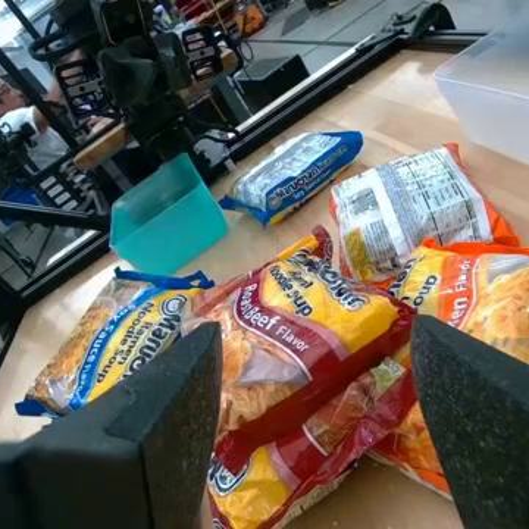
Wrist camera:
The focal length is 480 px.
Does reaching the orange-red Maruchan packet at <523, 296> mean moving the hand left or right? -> right
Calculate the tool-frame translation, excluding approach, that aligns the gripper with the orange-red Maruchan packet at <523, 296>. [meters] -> right by 0.103 m, down by 0.032 m
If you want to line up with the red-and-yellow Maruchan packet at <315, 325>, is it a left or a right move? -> right
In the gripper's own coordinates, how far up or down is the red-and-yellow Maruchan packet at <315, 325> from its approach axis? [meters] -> down by 0.057 m
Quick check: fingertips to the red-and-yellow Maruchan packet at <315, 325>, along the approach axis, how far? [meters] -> ~0.115 m
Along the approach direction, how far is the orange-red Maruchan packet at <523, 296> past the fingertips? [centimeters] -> ~9.6 cm
